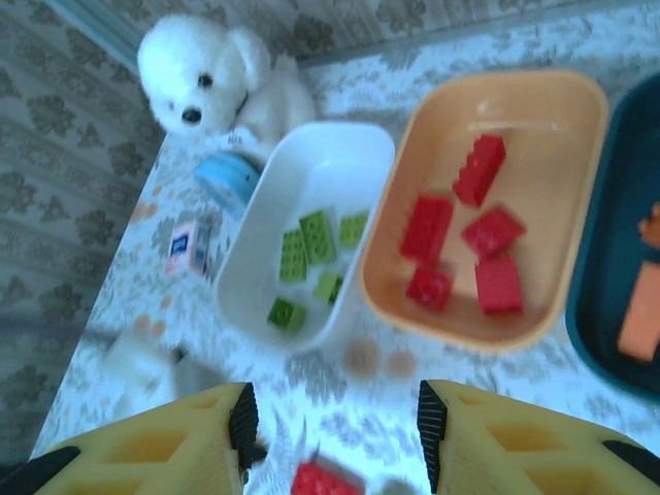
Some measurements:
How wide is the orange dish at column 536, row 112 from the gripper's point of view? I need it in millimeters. 166 mm
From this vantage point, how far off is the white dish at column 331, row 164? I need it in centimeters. 50.1 cm
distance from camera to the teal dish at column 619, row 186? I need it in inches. 12.9 in
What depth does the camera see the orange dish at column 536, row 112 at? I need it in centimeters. 37.5 cm
